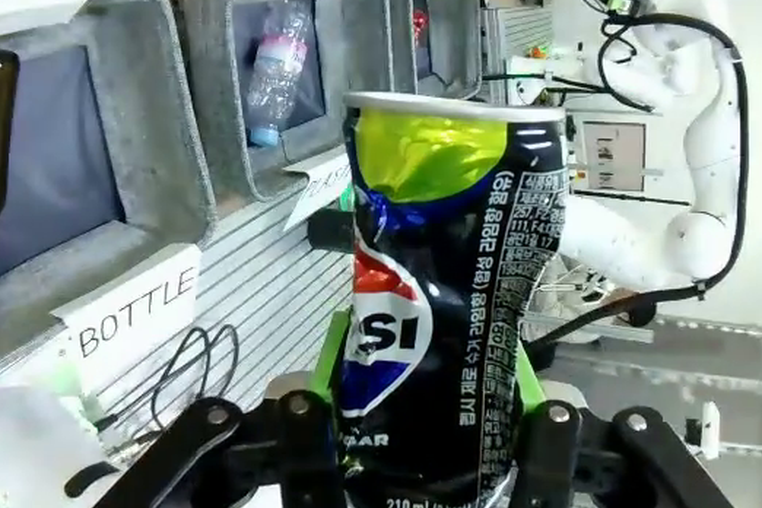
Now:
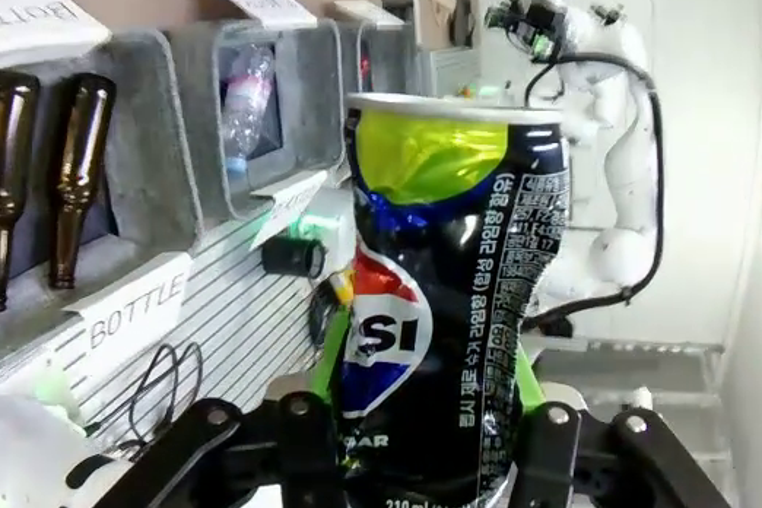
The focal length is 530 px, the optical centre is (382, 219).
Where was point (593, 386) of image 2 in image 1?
[654, 363]
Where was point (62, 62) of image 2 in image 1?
[49, 30]
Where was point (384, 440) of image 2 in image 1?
moved
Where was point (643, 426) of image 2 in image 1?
on the gripper
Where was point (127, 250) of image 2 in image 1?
[135, 239]
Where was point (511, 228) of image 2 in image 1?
moved
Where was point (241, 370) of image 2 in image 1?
[282, 351]
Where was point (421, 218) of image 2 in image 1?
moved
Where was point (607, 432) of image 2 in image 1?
on the gripper
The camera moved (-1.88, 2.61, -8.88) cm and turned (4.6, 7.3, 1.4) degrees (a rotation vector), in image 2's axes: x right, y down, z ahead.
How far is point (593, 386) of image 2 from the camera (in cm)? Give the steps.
In image 1: (654, 363)
Lens distortion: too large to triangulate
Depth ~ 351.0 cm
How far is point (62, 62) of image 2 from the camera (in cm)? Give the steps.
In image 1: (49, 30)
Lens distortion: too large to triangulate
Depth ~ 42.2 cm
